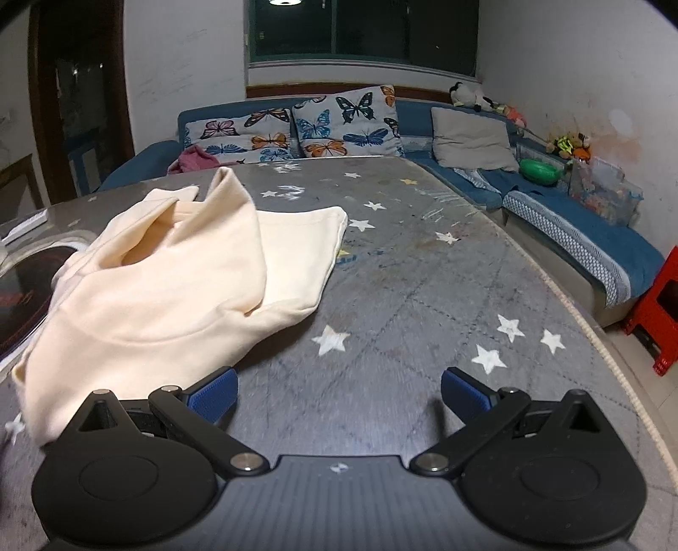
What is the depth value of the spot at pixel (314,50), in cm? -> 200.8 centimetres
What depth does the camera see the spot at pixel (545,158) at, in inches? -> 63.3 inches
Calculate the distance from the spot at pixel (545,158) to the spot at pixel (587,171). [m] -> 0.411 metres
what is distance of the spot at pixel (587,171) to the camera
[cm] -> 125.1 centimetres
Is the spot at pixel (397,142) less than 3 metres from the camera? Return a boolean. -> True
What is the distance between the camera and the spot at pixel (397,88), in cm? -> 198.0 centimetres
